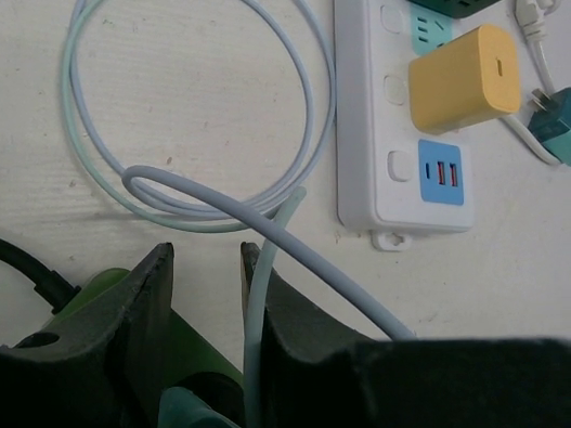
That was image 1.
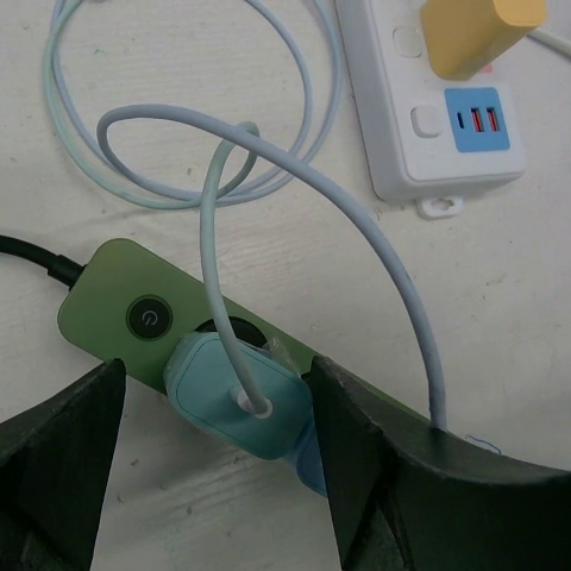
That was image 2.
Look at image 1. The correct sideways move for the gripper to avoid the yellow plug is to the left.
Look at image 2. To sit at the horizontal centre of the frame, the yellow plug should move left.
